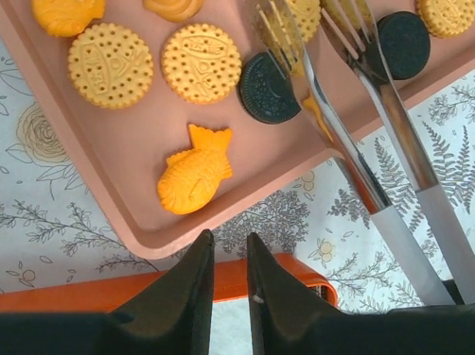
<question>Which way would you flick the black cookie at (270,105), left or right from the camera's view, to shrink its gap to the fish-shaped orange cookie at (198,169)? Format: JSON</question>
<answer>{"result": "left"}</answer>
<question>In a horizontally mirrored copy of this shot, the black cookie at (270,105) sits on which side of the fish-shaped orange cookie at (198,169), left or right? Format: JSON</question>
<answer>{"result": "left"}</answer>
